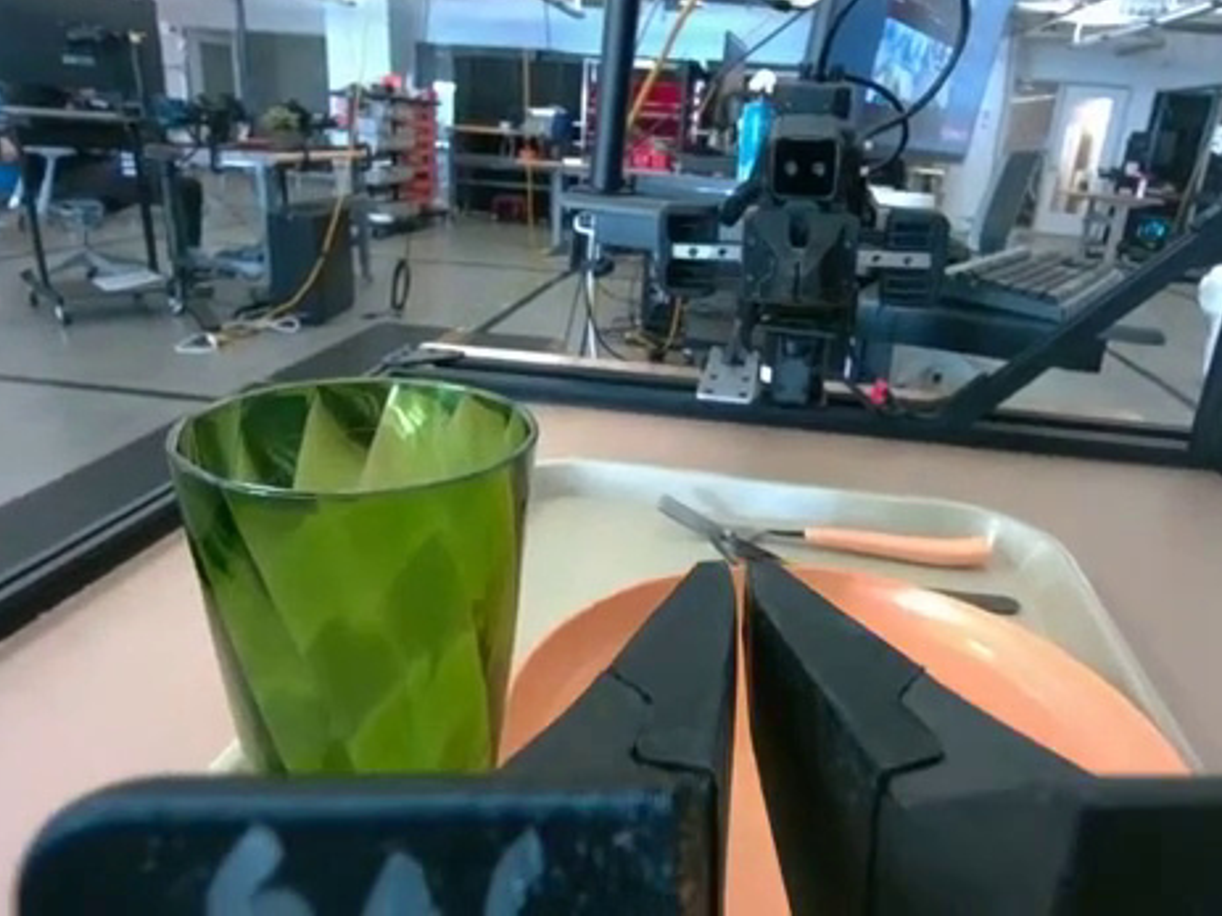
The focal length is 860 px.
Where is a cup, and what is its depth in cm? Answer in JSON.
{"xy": [347, 608], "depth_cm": 20.9}
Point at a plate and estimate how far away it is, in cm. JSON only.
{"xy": [980, 653], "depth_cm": 41.3}
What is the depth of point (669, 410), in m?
0.884
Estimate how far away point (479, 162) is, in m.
5.789
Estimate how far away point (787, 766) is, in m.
0.082
